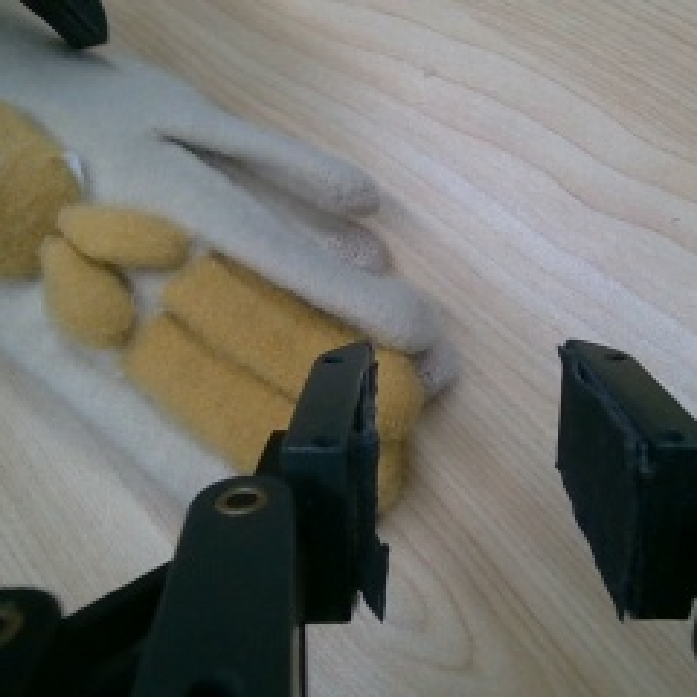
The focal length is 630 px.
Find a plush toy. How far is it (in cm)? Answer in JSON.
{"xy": [172, 257], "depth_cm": 15.4}
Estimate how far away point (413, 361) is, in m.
0.16
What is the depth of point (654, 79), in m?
0.19
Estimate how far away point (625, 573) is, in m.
0.08
